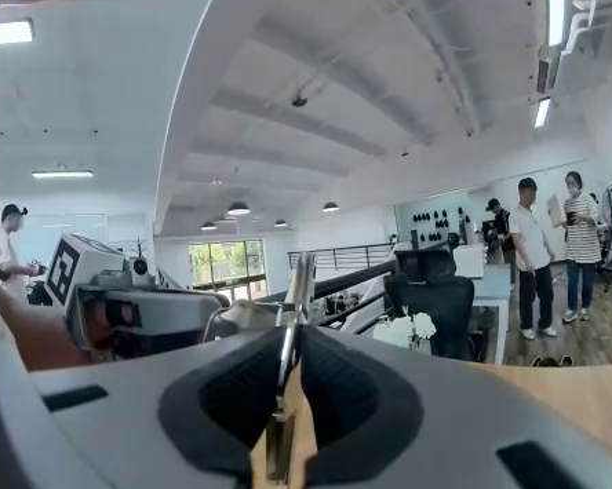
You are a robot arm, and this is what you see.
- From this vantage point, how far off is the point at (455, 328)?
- about 3.0ft
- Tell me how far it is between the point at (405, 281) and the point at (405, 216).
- about 19.1ft
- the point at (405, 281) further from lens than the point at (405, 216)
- no
